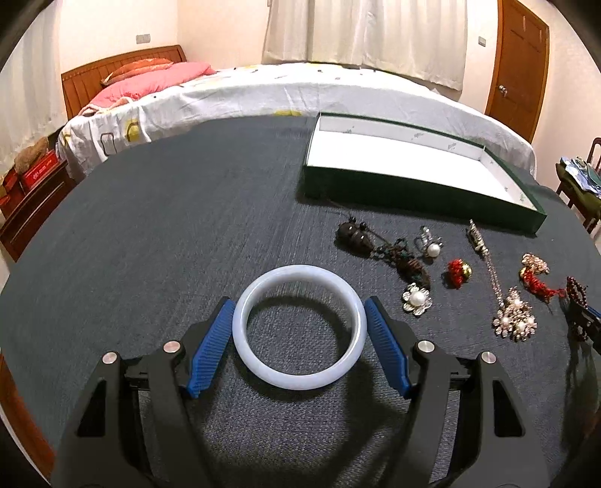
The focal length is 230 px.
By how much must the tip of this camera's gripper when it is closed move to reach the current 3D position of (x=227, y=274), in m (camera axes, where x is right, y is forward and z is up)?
(-0.052, 0.028, 0.012)

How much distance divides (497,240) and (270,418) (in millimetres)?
265

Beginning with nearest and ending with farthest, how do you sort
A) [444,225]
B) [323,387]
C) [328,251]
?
[323,387]
[328,251]
[444,225]

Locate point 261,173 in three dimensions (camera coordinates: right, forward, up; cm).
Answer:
(-4.4, 25.7, 7.9)

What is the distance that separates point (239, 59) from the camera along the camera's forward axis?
4.933ft

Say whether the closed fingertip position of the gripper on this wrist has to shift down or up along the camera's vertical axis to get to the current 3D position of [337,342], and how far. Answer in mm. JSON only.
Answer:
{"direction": "down", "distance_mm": 24}

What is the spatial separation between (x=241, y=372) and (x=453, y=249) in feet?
0.64

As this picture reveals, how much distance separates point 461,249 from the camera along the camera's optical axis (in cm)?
17.7

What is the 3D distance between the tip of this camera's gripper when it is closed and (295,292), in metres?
0.02

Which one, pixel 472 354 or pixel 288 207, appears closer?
pixel 472 354

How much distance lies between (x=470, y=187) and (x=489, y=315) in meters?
0.21

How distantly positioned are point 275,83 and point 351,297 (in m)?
0.60

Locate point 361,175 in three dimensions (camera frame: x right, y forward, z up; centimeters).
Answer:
(5.4, 19.5, 6.0)

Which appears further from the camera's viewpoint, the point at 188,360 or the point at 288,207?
the point at 288,207

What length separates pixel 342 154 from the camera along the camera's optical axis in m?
0.29

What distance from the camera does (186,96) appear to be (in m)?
0.53

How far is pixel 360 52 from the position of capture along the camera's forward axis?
131.1 cm

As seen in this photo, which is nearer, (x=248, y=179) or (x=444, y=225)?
(x=444, y=225)

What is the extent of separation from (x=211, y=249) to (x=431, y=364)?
0.17 m

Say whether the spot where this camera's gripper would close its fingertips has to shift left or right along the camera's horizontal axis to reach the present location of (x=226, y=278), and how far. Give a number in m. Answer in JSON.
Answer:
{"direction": "left", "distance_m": 0.052}

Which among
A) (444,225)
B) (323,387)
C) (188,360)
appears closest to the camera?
(188,360)

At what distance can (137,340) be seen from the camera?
11.7cm

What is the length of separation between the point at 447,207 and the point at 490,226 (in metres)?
0.07

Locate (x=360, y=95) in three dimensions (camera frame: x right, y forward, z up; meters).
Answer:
(0.152, 0.484, 0.371)

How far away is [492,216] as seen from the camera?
0.20m

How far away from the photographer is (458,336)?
12.1cm

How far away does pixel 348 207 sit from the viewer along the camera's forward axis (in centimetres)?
21.3
